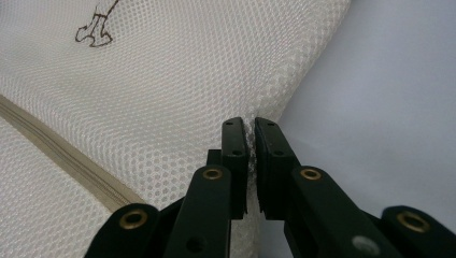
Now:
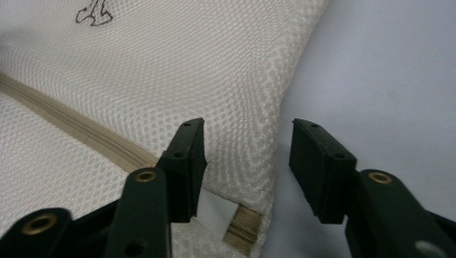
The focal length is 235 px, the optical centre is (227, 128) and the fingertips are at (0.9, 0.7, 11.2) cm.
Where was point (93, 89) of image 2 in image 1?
[84, 120]
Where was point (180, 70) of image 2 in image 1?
[174, 105]
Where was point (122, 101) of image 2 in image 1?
[111, 136]
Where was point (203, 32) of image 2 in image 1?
[202, 63]
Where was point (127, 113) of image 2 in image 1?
[116, 150]
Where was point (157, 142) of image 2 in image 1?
[144, 184]
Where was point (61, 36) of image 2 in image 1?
[59, 55]
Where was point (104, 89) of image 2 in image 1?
[96, 121]
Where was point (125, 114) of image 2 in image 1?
[114, 151]
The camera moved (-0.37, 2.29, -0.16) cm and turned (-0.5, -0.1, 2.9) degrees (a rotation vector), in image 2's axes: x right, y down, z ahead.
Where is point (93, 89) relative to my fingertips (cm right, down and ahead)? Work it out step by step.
Same point in image 1: (84, 120)
Lens distortion: small
Without the rotation = (84, 120) rotated by (0.5, 0.1, -2.9) degrees = (84, 125)
Shift in y = 125 − 89 = 36 px
Pixels from centre = 125 − 128 = -3 px
Depth = (focal length × move down − pixels from centre × move ahead) / shift = (235 × 2.29 − (-3) × (-0.16)) / 36 = (538.15 − 0.48) / 36 = 537.67 / 36 = 14.9 cm
Right of the camera = (x − centre x) × depth / focal length = (93 − 227) × 14.9 / 235 = -8.5 cm
Down from the camera = (y − centre y) × depth / focal length = (89 − 128) × 14.9 / 235 = -2.5 cm
Offset = (right, down, depth) − fingertips = (-8.5, -2.5, 14.9) − (0.9, 0.7, 11.2) = (-9.4, -3.2, 3.7) cm
Between the fingers? no
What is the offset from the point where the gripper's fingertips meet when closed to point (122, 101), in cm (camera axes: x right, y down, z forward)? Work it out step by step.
Same point in image 1: (111, 136)
Lens distortion: small
Without the rotation = (111, 136) rotated by (0.5, 0.1, -2.9) degrees = (112, 140)
Shift in y = 140 − 101 = 39 px
Pixels from centre = 140 − 128 = 12 px
Depth = (focal length × move down − pixels from centre × move ahead) / shift = (235 × 2.29 − 12 × (-0.16)) / 39 = (538.15 − (-1.92)) / 39 = 540.07 / 39 = 13.8 cm
Right of the camera = (x − centre x) × depth / focal length = (122 − 227) × 13.8 / 235 = -6.2 cm
Down from the camera = (y − centre y) × depth / focal length = (101 − 128) × 13.8 / 235 = -1.6 cm
Offset = (right, down, depth) − fingertips = (-6.2, -1.6, 13.8) − (0.9, 0.7, 11.2) = (-7.1, -2.3, 2.6) cm
Between the fingers? no
